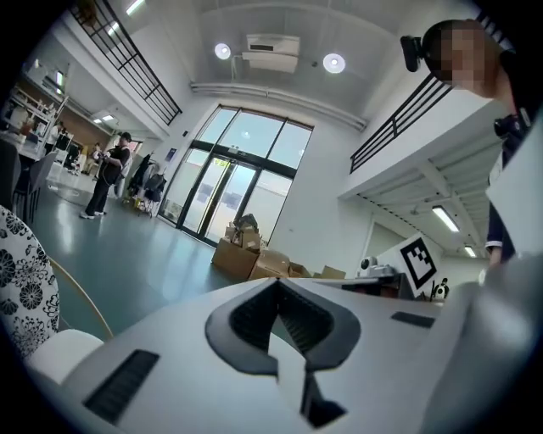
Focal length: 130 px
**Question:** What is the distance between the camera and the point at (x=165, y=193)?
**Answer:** I'd say 3.2 m.

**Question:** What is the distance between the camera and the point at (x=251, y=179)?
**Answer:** I'd say 3.3 m.

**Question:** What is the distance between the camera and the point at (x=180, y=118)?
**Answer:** I'd say 3.3 m.

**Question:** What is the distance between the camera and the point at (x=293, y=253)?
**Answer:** I'd say 2.9 m.

